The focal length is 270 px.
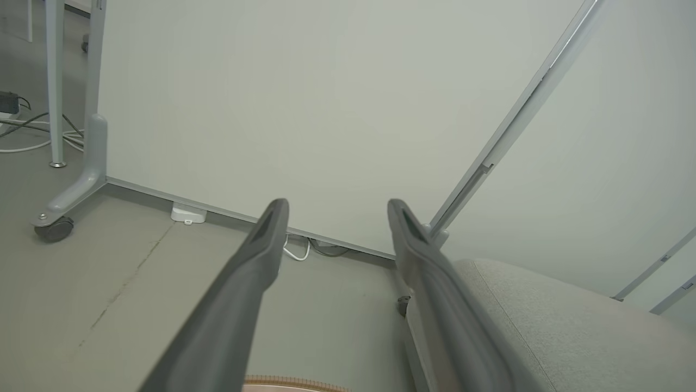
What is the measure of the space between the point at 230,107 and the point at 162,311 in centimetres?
47.9

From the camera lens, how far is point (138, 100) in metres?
0.607

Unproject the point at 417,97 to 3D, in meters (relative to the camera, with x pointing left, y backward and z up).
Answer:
(-0.177, -0.677, 0.230)

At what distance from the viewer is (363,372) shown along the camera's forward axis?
627mm

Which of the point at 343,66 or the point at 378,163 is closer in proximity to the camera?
the point at 343,66

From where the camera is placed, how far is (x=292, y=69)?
24.15 inches

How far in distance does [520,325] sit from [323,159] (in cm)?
56.4

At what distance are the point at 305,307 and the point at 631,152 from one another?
1121mm

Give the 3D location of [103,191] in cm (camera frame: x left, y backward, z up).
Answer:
(70.5, -73.3, -1.0)

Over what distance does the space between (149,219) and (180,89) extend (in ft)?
1.242

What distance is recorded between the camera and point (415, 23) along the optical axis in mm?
591

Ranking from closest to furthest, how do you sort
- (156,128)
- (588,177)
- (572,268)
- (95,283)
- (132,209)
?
(95,283)
(156,128)
(132,209)
(588,177)
(572,268)

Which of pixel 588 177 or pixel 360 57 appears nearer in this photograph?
pixel 360 57

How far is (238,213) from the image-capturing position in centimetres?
79.1

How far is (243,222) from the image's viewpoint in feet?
2.893

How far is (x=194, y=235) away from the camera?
75.0cm

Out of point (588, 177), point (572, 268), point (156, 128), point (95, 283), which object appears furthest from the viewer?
point (572, 268)

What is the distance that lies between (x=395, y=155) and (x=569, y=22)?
1.735ft

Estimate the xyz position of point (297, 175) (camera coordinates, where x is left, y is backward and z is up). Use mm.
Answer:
(144, -750, 35)

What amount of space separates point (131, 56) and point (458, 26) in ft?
2.421

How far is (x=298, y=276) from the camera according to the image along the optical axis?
2.579ft

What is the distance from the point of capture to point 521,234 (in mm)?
953

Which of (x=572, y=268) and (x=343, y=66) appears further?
(x=572, y=268)
